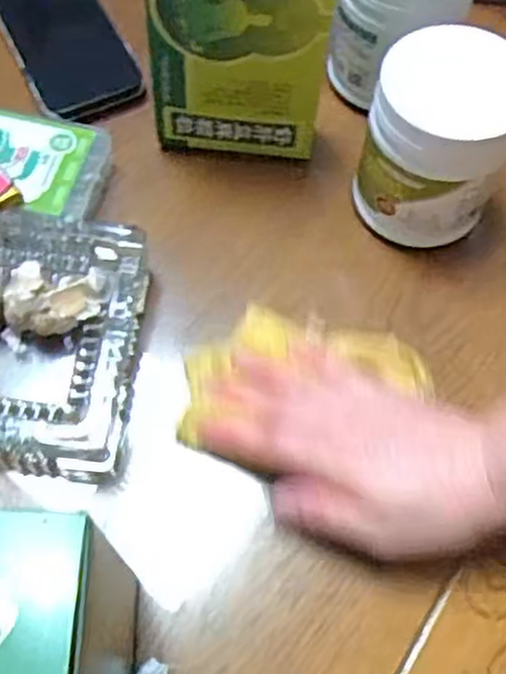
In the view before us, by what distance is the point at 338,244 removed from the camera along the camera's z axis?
524mm

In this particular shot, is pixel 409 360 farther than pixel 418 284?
No

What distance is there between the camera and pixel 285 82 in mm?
480

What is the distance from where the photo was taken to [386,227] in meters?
0.52

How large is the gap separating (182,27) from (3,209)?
0.16m

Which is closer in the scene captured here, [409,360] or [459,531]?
[459,531]

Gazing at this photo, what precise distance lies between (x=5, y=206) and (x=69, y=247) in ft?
0.16

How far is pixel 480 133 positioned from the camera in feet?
1.39

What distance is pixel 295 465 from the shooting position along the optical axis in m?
0.42

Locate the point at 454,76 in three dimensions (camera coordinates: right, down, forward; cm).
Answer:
(11.7, -15.1, 44.1)

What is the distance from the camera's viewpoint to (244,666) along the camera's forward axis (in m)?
0.41

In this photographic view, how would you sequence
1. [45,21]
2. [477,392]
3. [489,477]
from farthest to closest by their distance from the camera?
[45,21]
[477,392]
[489,477]

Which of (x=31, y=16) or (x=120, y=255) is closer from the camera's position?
(x=120, y=255)

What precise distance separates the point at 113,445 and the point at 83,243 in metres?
0.13

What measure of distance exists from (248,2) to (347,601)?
341mm

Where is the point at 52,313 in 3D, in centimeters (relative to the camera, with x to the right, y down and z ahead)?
(-12.2, -1.4, 45.2)

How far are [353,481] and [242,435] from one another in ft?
0.22

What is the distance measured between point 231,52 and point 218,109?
0.05 m

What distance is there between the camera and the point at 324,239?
1.722 feet

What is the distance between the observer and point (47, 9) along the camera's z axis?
23.12 inches

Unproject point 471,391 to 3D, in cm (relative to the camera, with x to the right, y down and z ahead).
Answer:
(13.5, 3.3, 48.2)

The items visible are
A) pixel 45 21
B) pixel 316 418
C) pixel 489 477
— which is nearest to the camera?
pixel 489 477

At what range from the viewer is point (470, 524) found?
0.38m
